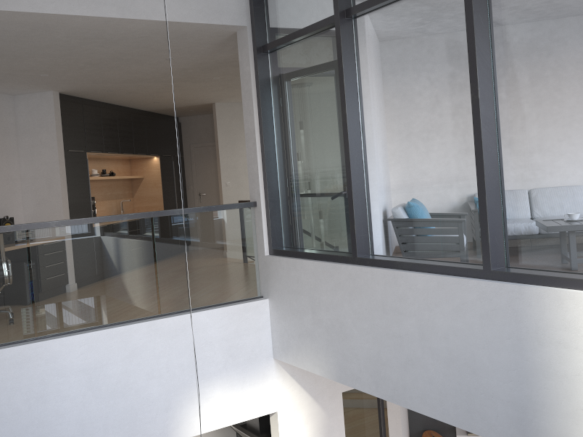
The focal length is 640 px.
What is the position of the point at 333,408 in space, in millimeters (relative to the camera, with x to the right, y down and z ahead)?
(410, 1849, 6357)

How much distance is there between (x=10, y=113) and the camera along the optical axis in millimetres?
8428

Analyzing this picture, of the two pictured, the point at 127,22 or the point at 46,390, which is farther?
the point at 127,22

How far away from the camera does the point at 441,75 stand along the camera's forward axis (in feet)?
13.6

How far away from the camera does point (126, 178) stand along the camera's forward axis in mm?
11202

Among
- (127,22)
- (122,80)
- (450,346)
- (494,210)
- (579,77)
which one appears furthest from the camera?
(122,80)

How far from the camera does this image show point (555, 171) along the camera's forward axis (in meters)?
3.54

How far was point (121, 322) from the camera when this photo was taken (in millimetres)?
5286

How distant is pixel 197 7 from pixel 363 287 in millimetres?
2803

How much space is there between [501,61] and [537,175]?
696 millimetres

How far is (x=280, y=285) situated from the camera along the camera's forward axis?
5.73 meters

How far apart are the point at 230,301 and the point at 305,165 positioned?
55.7 inches

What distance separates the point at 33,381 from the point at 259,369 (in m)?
1.97

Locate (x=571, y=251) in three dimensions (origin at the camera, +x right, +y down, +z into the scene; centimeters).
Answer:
(150, 17, 351)

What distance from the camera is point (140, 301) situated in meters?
5.37

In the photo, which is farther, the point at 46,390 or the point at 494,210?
the point at 46,390

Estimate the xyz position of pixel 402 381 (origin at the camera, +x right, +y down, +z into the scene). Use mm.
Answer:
(760, 1123, 4508)

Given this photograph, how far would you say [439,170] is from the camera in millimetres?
4243

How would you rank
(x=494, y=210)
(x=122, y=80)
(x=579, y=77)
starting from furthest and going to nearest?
(x=122, y=80) → (x=494, y=210) → (x=579, y=77)

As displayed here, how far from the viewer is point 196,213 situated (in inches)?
222

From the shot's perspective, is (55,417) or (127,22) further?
(127,22)

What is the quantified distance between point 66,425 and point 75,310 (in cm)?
87

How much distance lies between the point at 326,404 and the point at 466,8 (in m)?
4.02
